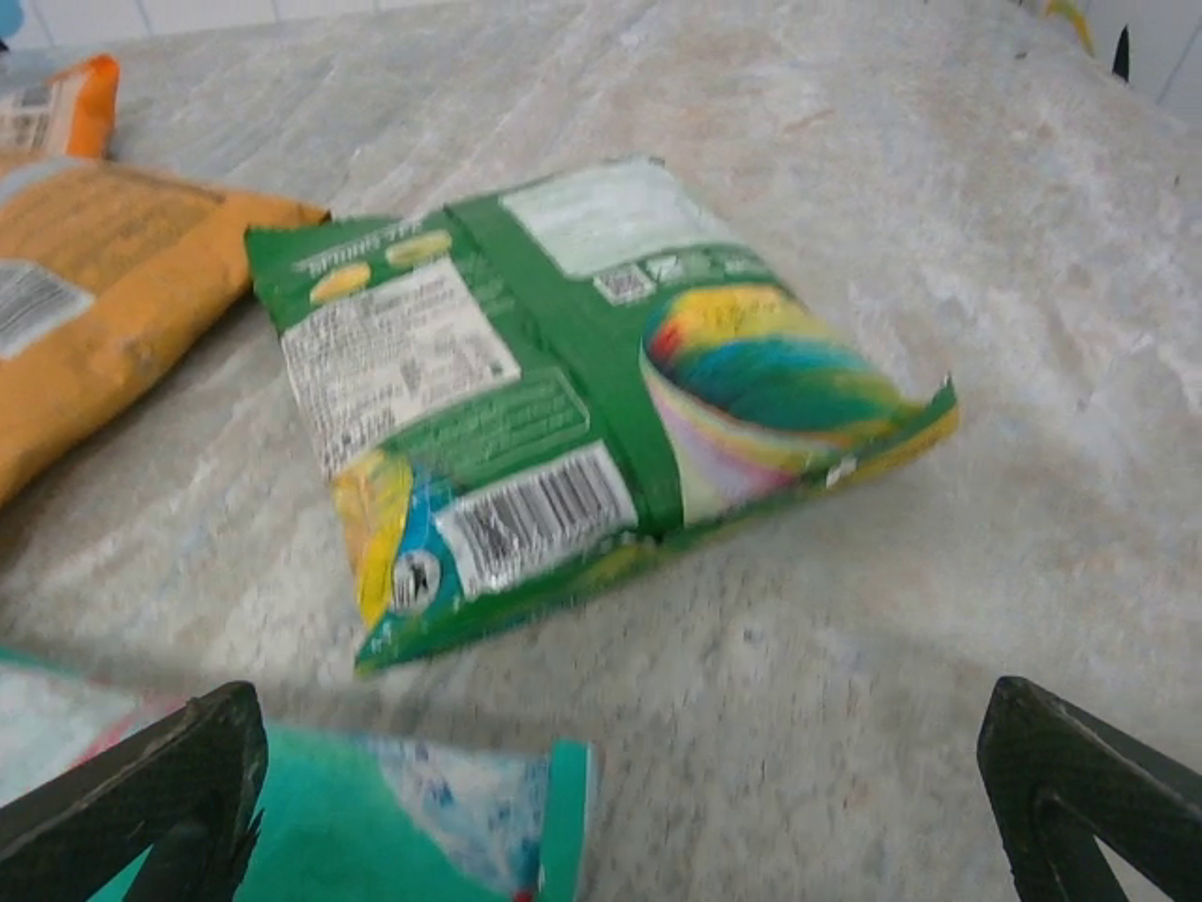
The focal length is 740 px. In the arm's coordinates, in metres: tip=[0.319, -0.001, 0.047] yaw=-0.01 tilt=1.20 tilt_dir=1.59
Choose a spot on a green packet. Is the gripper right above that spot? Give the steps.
Green packet: at (553, 376)
Spot straight below the gripper: (640, 817)
Offset right in the image ≈ -0.015 m
Offset up in the image ≈ 0.079 m
Image right, in the arm's axes = (cos(yaw), sin(yaw)) = (cos(-0.01), sin(-0.01)) = (1.000, -0.010)
Image up, in the arm's axes = (-sin(yaw), cos(yaw)) = (0.010, 1.000)
Move = offset right × image right + offset up × image up = -0.015 × (1.000, -0.010) + 0.079 × (0.010, 1.000) = (-0.014, 0.079) m
Goal = tip + move = (0.319, -0.001) + (-0.014, 0.079) = (0.305, 0.078) m
Length of the move = √((-0.014)² + 0.079²) = 0.080 m
Lined up (within 0.02 m)? 0.080 ≥ 0.02, so no
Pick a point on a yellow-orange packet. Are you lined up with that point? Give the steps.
Yellow-orange packet: at (57, 117)
Spot straight below the gripper: (640, 817)
Offset right in the image ≈ -0.233 m
Offset up in the image ≈ 0.265 m
Image right, in the arm's axes = (cos(yaw), sin(yaw)) = (cos(-0.01), sin(-0.01)) = (1.000, -0.010)
Image up, in the arm's axes = (-sin(yaw), cos(yaw)) = (0.010, 1.000)
Move = offset right × image right + offset up × image up = -0.233 × (1.000, -0.010) + 0.265 × (0.010, 1.000) = (-0.230, 0.267) m
Goal = tip + move = (0.319, -0.001) + (-0.230, 0.267) = (0.089, 0.266) m
Length of the move = √((-0.230)² + 0.267²) = 0.352 m
Lined up (within 0.02 m)? 0.352 ≥ 0.02, so no
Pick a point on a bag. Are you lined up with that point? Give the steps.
Bag: at (123, 262)
Spot straight below the gripper: (640, 817)
Offset right in the image ≈ -0.139 m
Offset up in the image ≈ 0.137 m
Image right, in the arm's axes = (cos(yaw), sin(yaw)) = (cos(-0.01), sin(-0.01)) = (1.000, -0.010)
Image up, in the arm's axes = (-sin(yaw), cos(yaw)) = (0.010, 1.000)
Move = offset right × image right + offset up × image up = -0.139 × (1.000, -0.010) + 0.137 × (0.010, 1.000) = (-0.138, 0.138) m
Goal = tip + move = (0.319, -0.001) + (-0.138, 0.138) = (0.181, 0.137) m
Length of the move = √((-0.138)² + 0.138²) = 0.195 m
Lined up (within 0.02 m)? 0.195 ≥ 0.02, so no
